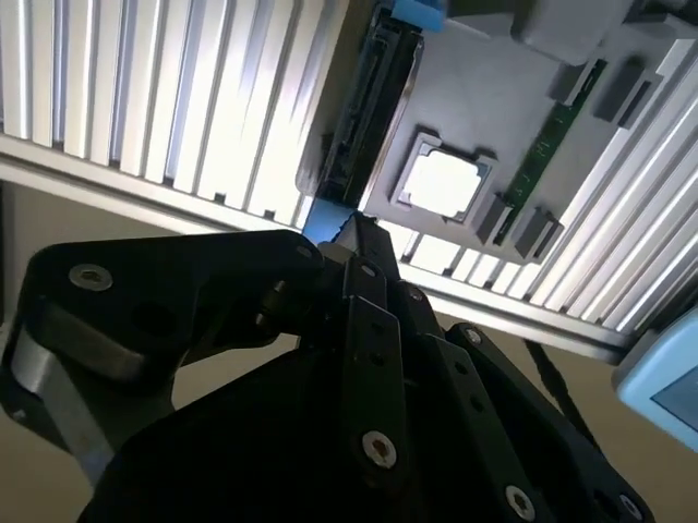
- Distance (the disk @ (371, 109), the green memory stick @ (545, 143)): 0.192 m
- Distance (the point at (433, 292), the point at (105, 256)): 0.328 m
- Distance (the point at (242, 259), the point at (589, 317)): 0.384 m
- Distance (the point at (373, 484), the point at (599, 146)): 0.322 m
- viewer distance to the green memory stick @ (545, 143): 0.294 m
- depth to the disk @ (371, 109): 0.152 m
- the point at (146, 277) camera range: 0.080 m
